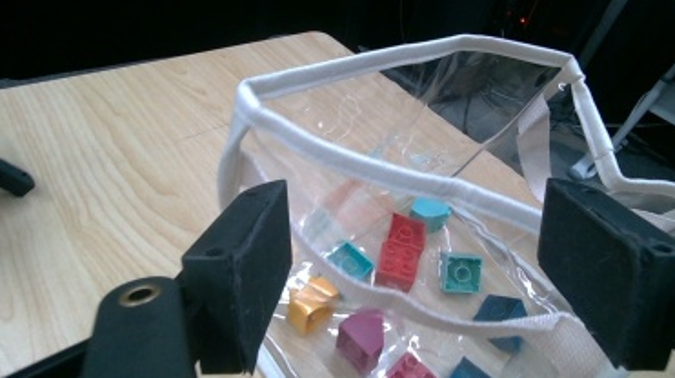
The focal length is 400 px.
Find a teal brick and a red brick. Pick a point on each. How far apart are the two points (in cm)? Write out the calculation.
Teal brick: pixel (461, 277), depth: about 35.0 cm
Red brick: pixel (402, 251), depth: about 34.6 cm
Gap in the image plane: about 5.7 cm
Depth gap = 35.0 - 34.6 = 0.4 cm
Total distance = sqrt(gap in the image plane^2 + depth gap^2) = sqrt(5.7^2 + 0.4^2) = 5.7 cm
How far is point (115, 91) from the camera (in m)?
0.440
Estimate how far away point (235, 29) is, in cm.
144.4
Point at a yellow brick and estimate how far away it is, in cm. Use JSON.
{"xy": [310, 306], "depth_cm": 27.9}
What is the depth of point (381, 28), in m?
1.689
